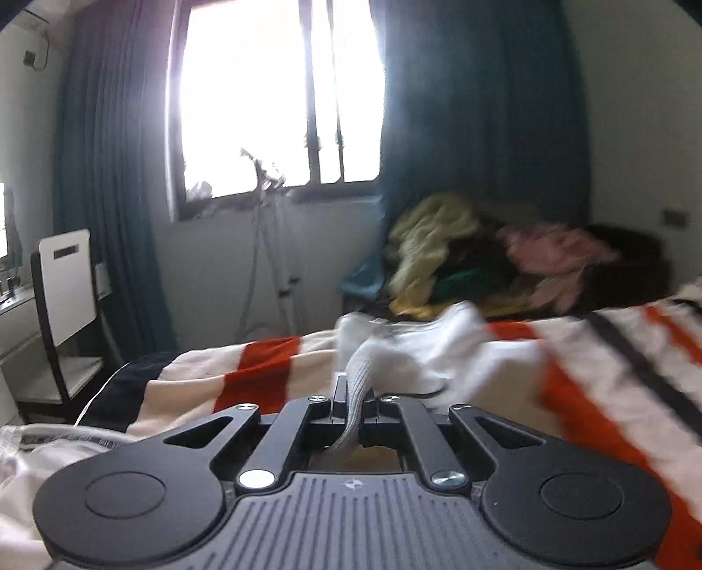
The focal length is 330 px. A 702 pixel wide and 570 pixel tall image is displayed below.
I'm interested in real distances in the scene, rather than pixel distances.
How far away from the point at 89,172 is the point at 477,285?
1.992 m

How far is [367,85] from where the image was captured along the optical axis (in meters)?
1.509

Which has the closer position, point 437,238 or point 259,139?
point 437,238

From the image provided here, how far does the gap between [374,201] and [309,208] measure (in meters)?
0.321

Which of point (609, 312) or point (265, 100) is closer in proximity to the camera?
point (609, 312)

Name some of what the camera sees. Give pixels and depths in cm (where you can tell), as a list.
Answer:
- white garment (421,345)
- window (272,95)
- striped bedspread (614,372): 38.4 cm
- white chair (65,297)

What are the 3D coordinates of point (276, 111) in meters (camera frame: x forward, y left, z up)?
(1.537, 0.420, 1.068)

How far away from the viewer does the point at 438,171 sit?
1.496 metres

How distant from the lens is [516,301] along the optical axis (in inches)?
45.61

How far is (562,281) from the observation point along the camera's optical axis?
1108 mm

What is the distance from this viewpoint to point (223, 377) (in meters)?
0.417

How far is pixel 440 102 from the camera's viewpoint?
139.2cm

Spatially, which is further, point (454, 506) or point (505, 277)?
point (505, 277)

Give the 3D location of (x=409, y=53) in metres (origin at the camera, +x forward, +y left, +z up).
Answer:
(1.290, -0.282, 1.283)

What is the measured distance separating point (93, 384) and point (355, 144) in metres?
1.704

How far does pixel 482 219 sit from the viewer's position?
4.554 feet

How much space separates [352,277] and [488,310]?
60.7 centimetres

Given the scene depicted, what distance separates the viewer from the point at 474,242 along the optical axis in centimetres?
126.8
